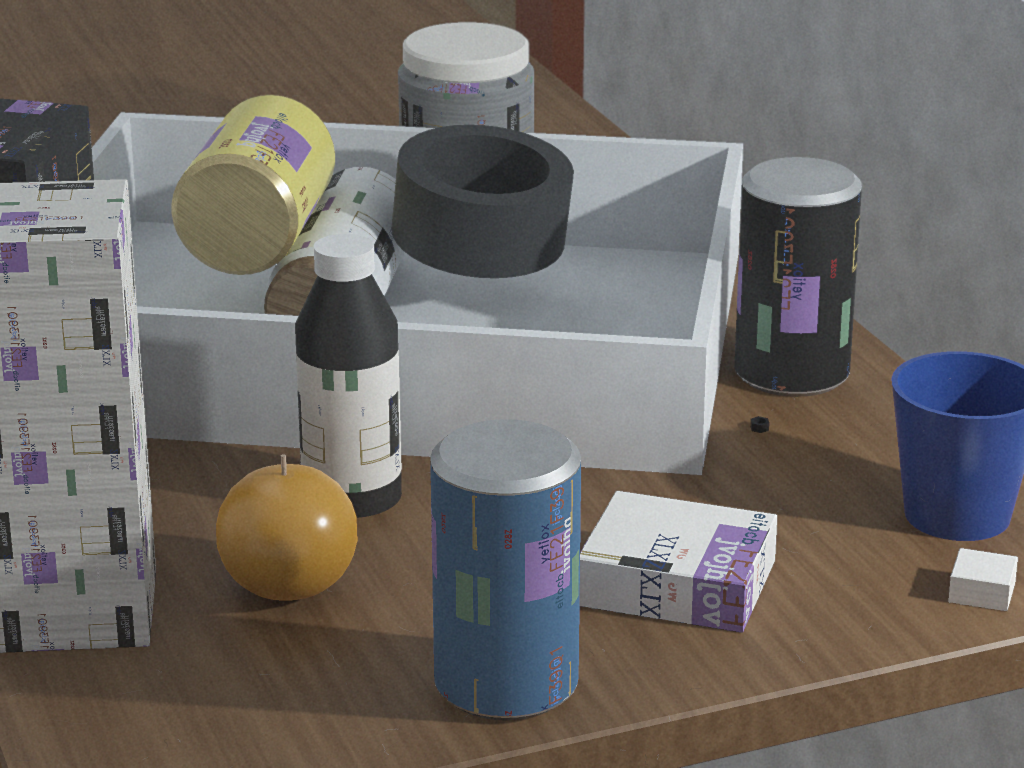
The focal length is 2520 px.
What is the depth value of the nut at (759, 424) in cm?
138 cm
Which is closer to where the photo was taken from, the point at (559, 621) or the can at (797, 275)?
The point at (559, 621)
Is the gap between the camera and the point at (254, 634) smaller than 80 cm?
No
The point at (254, 634) and the nut at (759, 424): distance in cm?
33 cm
What is the depth value of the cup at (960, 452) in cm?
125 cm
how far is the cup at (960, 452) from the can at (797, 275) in real life
Use cm.
18 cm
Tell me the distance from the viewpoint to the point at (138, 291). Use cm.
155 cm
Is the point at (726, 647) or is the point at (803, 2) the farther one from the camera?
The point at (803, 2)
